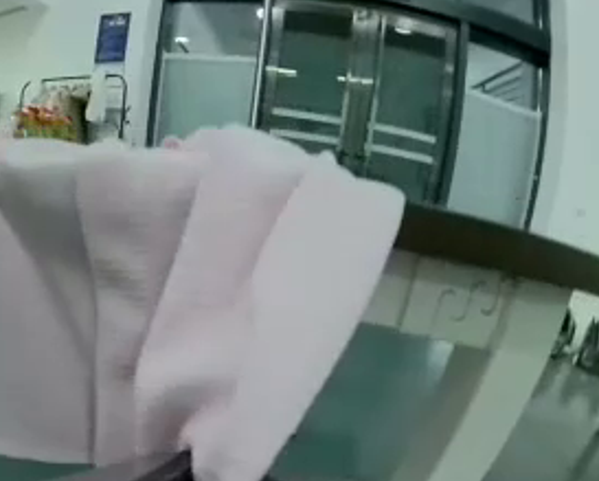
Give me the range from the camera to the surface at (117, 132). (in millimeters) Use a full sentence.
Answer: The camera sees the surface at (117, 132) at a depth of 2413 mm.
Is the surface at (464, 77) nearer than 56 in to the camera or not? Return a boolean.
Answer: false
